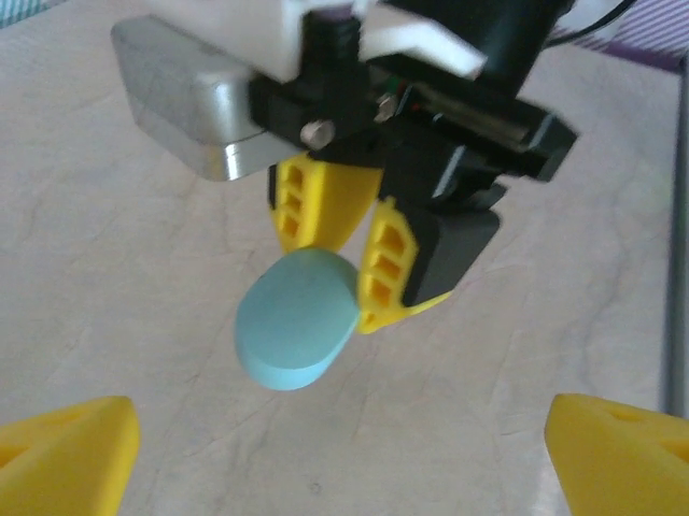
- farther from camera (point [615, 59] vs point [27, 485]): Point [615, 59].
- point [321, 199] vs point [578, 276] farther: Point [578, 276].
- 3D dist point [198, 467] to point [551, 353]: 225 millimetres.
- point [271, 211] depth (from camera): 182 millimetres.
- 3D dist point [615, 59] to point [578, 276]: 370 millimetres.
- point [198, 467] camera distance: 223 millimetres.
- point [551, 353] distance from viewpoint: 274 millimetres.
